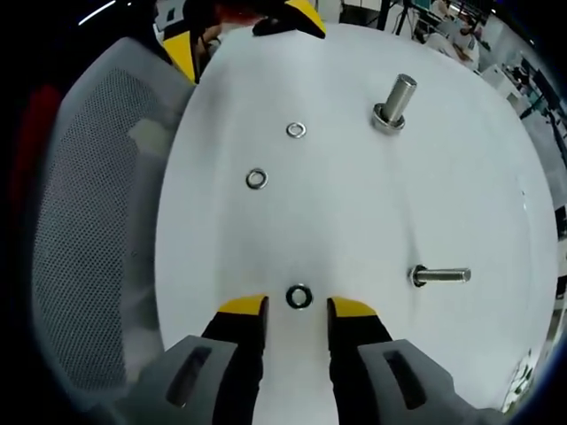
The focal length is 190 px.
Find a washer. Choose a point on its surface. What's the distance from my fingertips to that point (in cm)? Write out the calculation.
Where the fingertips would meet: pixel (295, 302), depth ≈ 12.5 cm
Washer: pixel (299, 297), depth ≈ 12.8 cm
Ahead = object depth - fingertip depth = 12.8 - 12.5 = 0.3 cm
Right of the fingertips ≈ 0.2 cm
Down from the fingertips ≈ -0.3 cm
Total distance = sqrt(ahead^2 + right^2 + down^2) = sqrt(0.3^2 + 0.2^2 + (-0.3)^2) = 0.5 cm
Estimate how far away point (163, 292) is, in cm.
13.3
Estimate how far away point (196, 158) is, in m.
0.164
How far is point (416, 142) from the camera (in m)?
0.158
